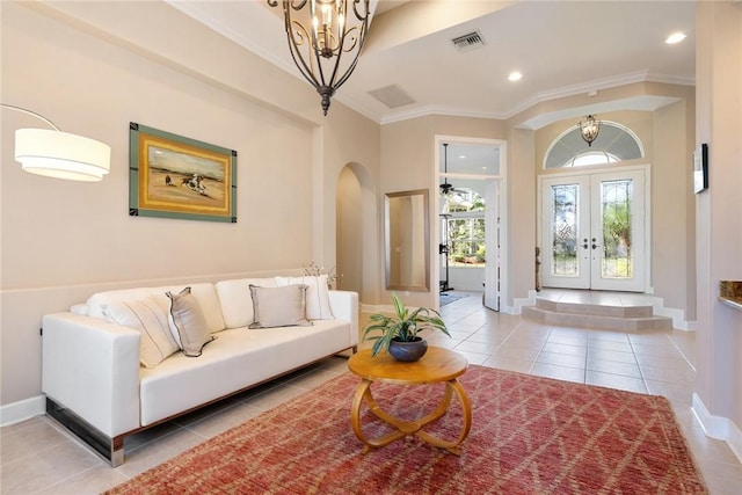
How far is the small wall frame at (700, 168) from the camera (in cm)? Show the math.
Endpoints: (701, 143), (701, 192)
Physical span ≈ 31.7 cm
Span in pixels = 192 - 143 = 49 px
Focal length ≈ 360 px
Depth = focal length * physical span / span in pixels = 360 * 31.7 / 49 = 232.9 cm
